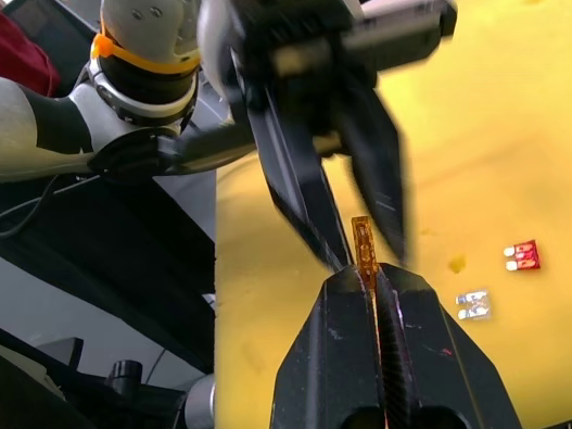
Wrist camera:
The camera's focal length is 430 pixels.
The red fuse width? Tell me briefly. -> I'd say 1.8 centimeters.
What is the depth value of the red fuse? Tell me briefly. -> The depth is 25.0 centimeters.
